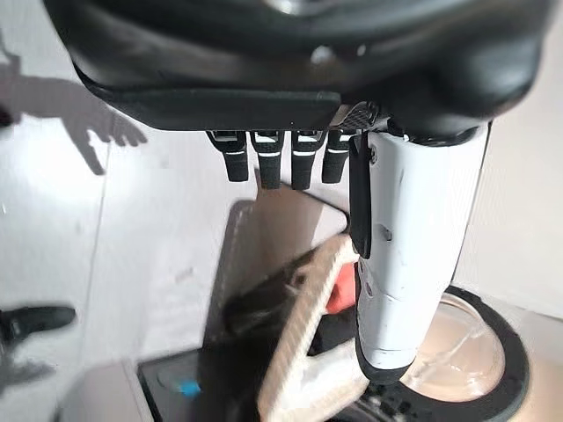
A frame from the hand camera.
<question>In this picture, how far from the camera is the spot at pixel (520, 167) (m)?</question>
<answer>1.652 meters.</answer>
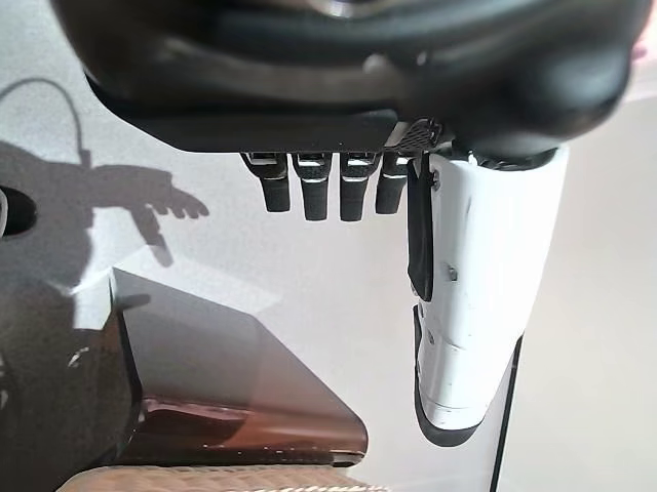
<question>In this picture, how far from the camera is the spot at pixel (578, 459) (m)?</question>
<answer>1.275 meters.</answer>
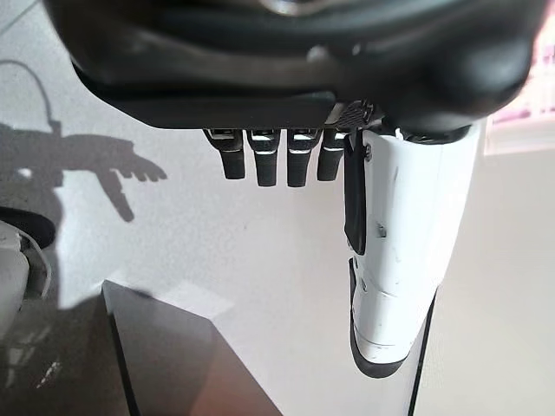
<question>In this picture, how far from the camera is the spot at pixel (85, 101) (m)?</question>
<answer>0.530 meters.</answer>
